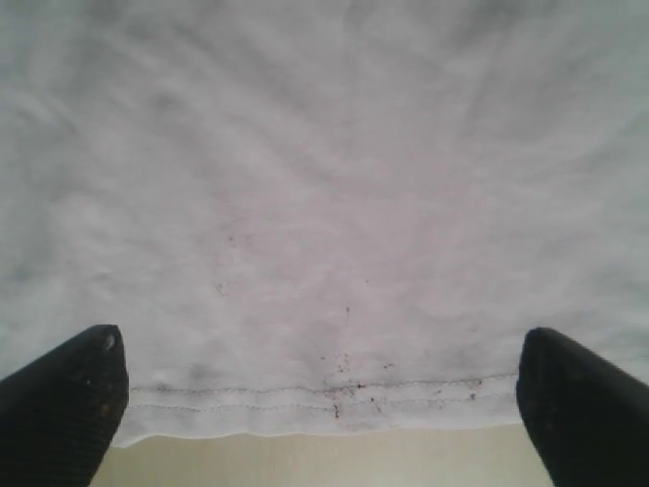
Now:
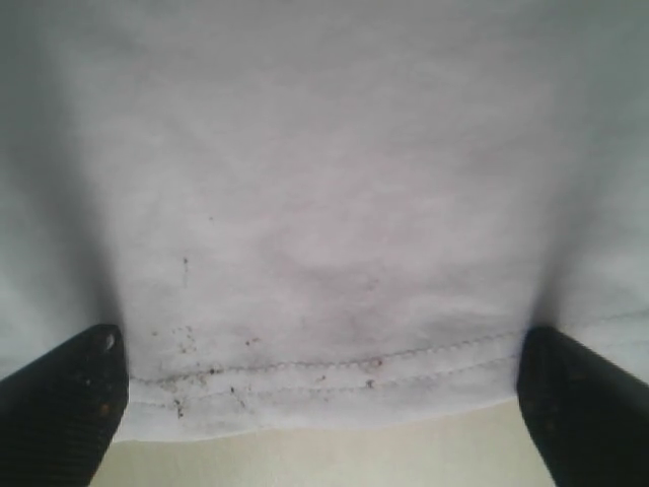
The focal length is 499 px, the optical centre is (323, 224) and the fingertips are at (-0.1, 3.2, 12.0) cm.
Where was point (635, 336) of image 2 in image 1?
out of view
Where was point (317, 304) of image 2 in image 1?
[436, 341]
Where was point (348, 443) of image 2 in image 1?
[453, 441]
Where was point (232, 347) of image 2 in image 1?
[374, 369]
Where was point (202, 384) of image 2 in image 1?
[351, 395]
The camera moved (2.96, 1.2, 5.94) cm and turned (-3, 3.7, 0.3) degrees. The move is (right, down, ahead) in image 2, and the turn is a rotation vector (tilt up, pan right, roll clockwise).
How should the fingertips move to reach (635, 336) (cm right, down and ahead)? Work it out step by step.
Same point in image 1: out of view, so can't triangulate
Estimated depth ≈ 11.9 cm
Right of the camera = (x − centre x) × depth ÷ focal length = (635 − 323) × 11.9 ÷ 499 = 7.4 cm
Down from the camera = (y − centre y) × depth ÷ focal length = (336 − 224) × 11.9 ÷ 499 = 2.7 cm
Offset = (right, down, depth) − fingertips = (7.4, 2.7, 11.9) − (-0.1, 3.2, 12.0) = (7.5, -0.5, -0.1) cm
Would the fingertips close on that exact spot? no
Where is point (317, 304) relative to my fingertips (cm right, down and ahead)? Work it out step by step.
Same point in image 1: (436, 341)
Lens distortion: small
With the camera's turn undone = (436, 341) rotated by (3, -3.7, -0.3) degrees = (402, 312)
Parallax in x = 402 − 317 = 85 px
Pixels from centre = 402 − 323 = 79 px
Depth = (focal length × move right − pixels from centre × move ahead) ÷ parallax = (499 × 2.96 − 79 × 5.94) ÷ 85 = (1477.04 − 469.26) ÷ 85 = 1007.78 ÷ 85 = 11.9 cm
Right of the camera = (x − centre x) × depth ÷ focal length = (317 − 323) × 11.9 ÷ 499 = -0.1 cm
Down from the camera = (y − centre y) × depth ÷ focal length = (304 − 224) × 11.9 ÷ 499 = 1.9 cm
Offset = (right, down, depth) − fingertips = (-0.1, 1.9, 11.9) − (-0.1, 3.2, 12.0) = (0.0, -1.3, -0.1) cm
Would the fingertips close on that exact spot? maybe
